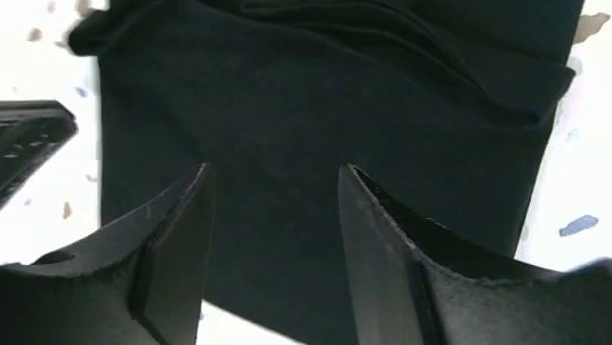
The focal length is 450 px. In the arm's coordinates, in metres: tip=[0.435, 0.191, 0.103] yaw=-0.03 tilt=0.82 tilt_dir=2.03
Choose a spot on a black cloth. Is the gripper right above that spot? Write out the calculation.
Black cloth: at (330, 2)
Spot straight below the gripper: (350, 132)
Offset right in the picture ≈ -0.006 m
Offset up in the picture ≈ 0.061 m
Picture right, in the arm's axes = (cos(yaw), sin(yaw)) = (cos(-0.03), sin(-0.03)) = (1.000, -0.030)
Picture up, in the arm's axes = (-sin(yaw), cos(yaw)) = (0.030, 1.000)
Move = offset right × picture right + offset up × picture up = -0.006 × (1.000, -0.030) + 0.061 × (0.030, 1.000) = (-0.004, 0.061) m
Target = tip + move = (0.435, 0.191) + (-0.004, 0.061) = (0.431, 0.252) m
Distance to move = √((-0.004)² + 0.061²) = 0.061 m
Lined up (within 0.02 m)? 0.061 ≥ 0.02, so no
